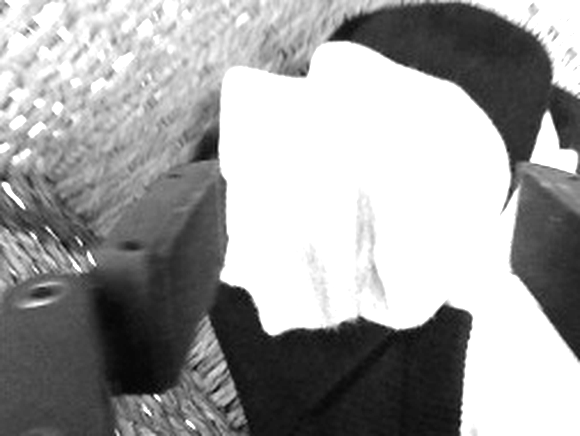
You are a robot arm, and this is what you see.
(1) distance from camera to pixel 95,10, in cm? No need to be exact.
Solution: around 14 cm
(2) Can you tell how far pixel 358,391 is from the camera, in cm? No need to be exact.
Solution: around 14 cm
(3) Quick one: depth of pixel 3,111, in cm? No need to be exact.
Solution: around 15 cm
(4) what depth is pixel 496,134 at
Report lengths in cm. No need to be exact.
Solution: around 13 cm
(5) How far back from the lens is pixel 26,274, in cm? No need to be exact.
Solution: around 15 cm
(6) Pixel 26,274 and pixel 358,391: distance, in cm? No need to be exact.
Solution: around 10 cm
